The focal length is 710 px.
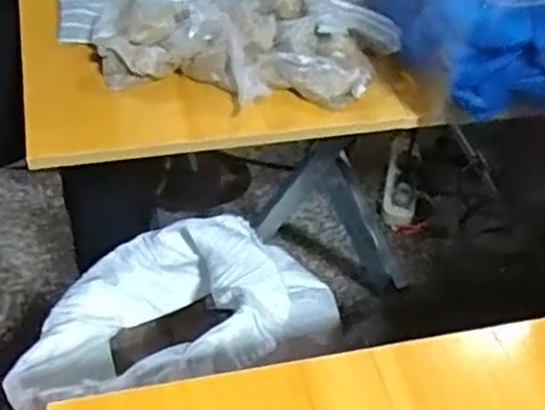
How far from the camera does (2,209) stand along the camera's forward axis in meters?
1.26

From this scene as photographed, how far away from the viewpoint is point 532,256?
138.1cm

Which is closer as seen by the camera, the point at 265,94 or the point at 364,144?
the point at 265,94

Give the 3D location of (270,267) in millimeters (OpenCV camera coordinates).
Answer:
(-2, 67, 776)

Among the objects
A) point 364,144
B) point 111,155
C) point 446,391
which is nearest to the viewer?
point 446,391

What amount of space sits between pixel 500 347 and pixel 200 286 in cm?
42.8

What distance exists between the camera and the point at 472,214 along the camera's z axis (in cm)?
136.7

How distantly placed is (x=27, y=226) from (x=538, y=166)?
92.9cm

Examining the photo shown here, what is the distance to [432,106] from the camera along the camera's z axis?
1.986ft

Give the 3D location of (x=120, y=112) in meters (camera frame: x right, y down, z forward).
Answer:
(-0.125, -0.076, 0.583)

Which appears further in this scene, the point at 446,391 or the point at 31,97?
the point at 31,97

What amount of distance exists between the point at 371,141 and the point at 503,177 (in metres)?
0.26

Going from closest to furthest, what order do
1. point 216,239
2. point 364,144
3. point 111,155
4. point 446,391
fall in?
point 446,391
point 111,155
point 216,239
point 364,144

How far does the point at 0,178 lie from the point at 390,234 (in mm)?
712

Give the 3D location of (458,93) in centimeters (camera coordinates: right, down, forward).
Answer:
(14.7, -8.8, 56.3)

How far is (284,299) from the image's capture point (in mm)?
762

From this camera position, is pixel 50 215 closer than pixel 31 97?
No

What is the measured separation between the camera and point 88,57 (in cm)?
62.2

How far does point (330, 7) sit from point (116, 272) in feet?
1.28

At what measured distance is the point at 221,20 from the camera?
59.3 cm

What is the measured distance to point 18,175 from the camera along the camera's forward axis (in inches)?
51.00

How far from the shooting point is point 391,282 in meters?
1.12

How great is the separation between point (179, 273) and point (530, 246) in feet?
2.68
